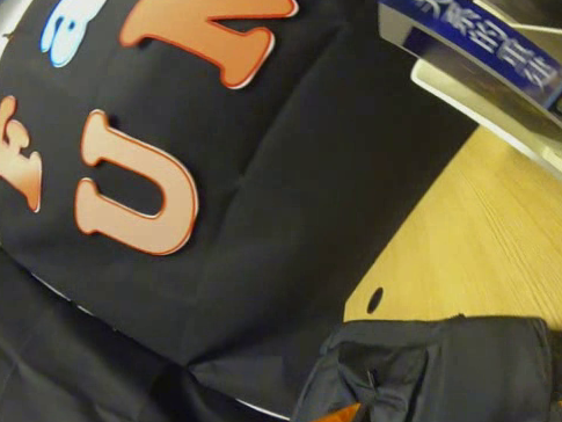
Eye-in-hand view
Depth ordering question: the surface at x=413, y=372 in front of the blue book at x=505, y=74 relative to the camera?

No

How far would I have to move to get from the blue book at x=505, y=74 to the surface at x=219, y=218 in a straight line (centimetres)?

70.6 cm

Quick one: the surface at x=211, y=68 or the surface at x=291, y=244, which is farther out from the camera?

The surface at x=291, y=244

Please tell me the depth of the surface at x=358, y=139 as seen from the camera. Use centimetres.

68.4 cm

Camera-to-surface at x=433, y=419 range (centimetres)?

26.7 cm

